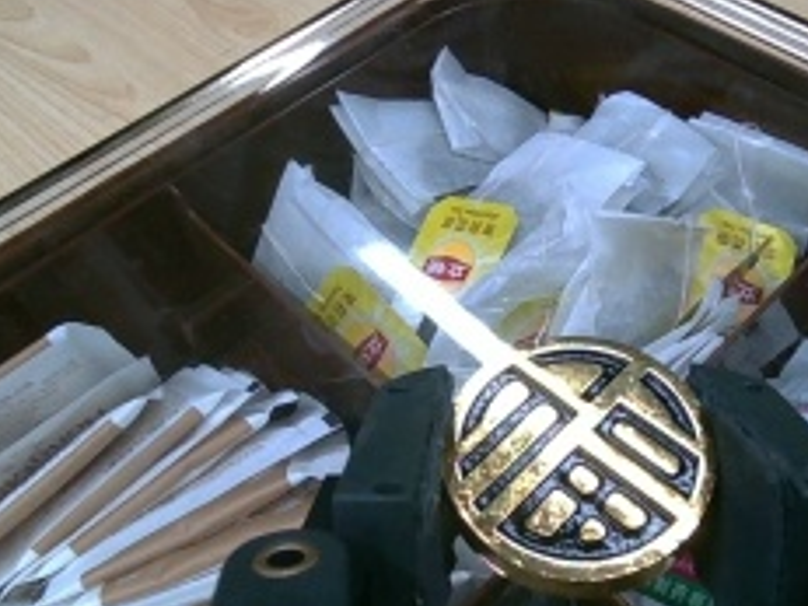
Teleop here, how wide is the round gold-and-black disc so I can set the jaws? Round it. About 3 centimetres
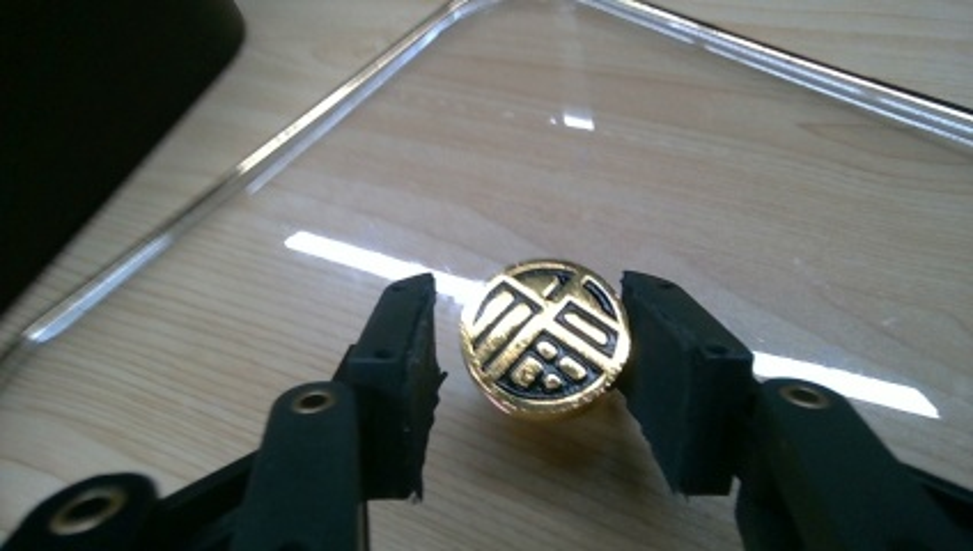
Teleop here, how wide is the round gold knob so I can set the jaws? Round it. About 3 centimetres
